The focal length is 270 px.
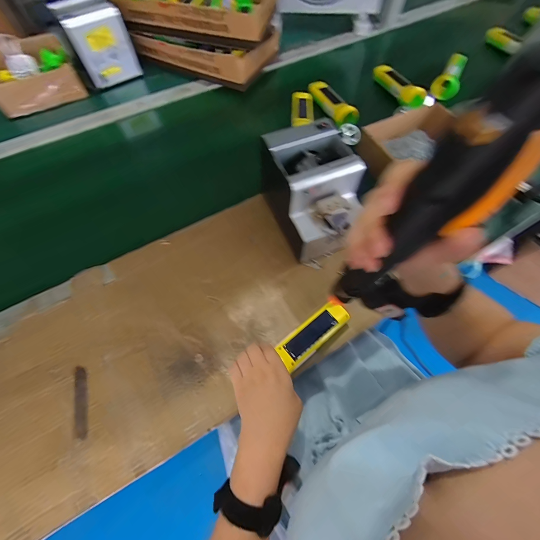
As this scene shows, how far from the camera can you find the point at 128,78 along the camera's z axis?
0.728 m

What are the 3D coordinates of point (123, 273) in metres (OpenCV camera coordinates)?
(-0.265, 0.006, 0.483)

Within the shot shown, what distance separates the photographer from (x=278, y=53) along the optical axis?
0.750 meters

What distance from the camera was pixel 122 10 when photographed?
65.5cm

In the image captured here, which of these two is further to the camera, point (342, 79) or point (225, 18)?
point (342, 79)

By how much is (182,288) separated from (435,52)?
151.0cm

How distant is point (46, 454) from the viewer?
0.361 m

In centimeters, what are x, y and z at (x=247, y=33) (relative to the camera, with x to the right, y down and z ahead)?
(-5.7, -58.9, 66.7)

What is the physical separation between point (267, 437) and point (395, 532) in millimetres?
167

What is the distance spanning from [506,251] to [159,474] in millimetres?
1818

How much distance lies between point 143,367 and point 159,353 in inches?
1.18

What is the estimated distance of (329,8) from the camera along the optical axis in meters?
0.853

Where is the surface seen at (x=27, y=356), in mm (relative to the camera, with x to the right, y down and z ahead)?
(-377, 135, 417)

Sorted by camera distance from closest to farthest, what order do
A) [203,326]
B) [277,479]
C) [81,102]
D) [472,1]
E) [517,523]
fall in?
[517,523] < [277,479] < [203,326] < [81,102] < [472,1]

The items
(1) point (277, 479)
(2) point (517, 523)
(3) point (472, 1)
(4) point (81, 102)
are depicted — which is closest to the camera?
(2) point (517, 523)

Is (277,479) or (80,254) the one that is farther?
(80,254)

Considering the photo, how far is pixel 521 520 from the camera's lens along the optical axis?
14.0cm

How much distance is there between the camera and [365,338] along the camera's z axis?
54.8 cm

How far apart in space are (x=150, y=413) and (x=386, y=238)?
15.57 inches

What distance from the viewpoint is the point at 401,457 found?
20.2 cm

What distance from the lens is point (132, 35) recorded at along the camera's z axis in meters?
0.695

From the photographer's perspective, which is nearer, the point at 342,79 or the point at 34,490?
the point at 34,490

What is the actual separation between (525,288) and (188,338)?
1519 millimetres
